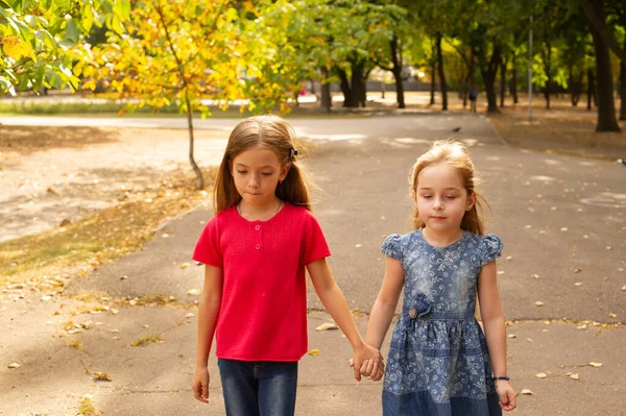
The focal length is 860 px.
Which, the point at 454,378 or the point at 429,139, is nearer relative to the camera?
the point at 454,378

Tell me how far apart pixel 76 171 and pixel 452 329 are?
15890 mm

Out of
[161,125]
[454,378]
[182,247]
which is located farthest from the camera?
[161,125]

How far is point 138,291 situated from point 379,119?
30.4m

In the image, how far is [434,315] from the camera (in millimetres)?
2906

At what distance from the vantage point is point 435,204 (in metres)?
2.91

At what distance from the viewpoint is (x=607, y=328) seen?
6012 mm

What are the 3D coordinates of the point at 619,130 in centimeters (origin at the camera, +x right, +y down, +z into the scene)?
(989, -249, 2766)

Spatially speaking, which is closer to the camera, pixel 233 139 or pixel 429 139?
pixel 233 139

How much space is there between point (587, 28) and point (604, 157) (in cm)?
1118

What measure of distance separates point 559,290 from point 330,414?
3237mm

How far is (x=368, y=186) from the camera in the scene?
44.6 ft

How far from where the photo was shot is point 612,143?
78.5 ft

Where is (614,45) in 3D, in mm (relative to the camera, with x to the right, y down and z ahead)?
(8186, -4426, 23281)

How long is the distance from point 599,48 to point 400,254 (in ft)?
88.6

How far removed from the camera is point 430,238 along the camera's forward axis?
2998 millimetres

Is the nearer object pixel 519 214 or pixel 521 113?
pixel 519 214

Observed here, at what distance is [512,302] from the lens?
6.68 meters

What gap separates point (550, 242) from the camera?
8945 mm

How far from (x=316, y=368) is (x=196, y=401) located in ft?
2.83

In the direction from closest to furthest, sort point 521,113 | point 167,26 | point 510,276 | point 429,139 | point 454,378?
point 454,378
point 510,276
point 167,26
point 429,139
point 521,113

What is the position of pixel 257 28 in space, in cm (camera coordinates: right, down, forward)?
(-96, -309, 1473)

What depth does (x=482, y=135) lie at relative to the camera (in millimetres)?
26344
